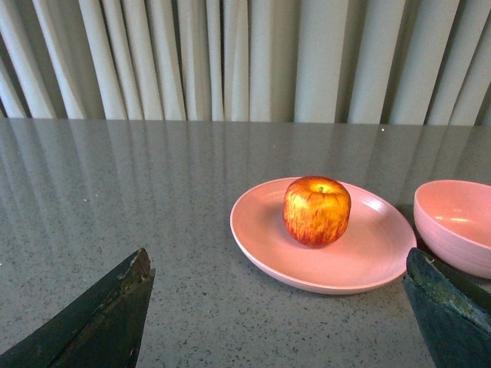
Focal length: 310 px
Question: gripper has to go right for the apple? Reply YES or NO.
Answer: YES

Question: would 0.3m of forward travel leave the gripper short of the apple
Reply YES or NO.
Answer: NO

Question: What distance along the pointing axis separates the jaws from the plate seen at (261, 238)?
Answer: approx. 0.187m

